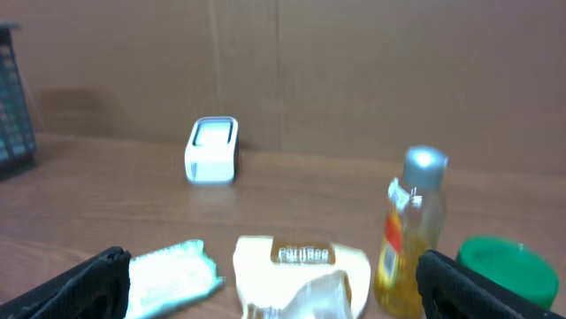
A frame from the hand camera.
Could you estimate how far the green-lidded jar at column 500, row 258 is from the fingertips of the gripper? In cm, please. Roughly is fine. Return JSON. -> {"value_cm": 23}
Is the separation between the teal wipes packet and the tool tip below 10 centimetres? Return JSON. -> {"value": false}
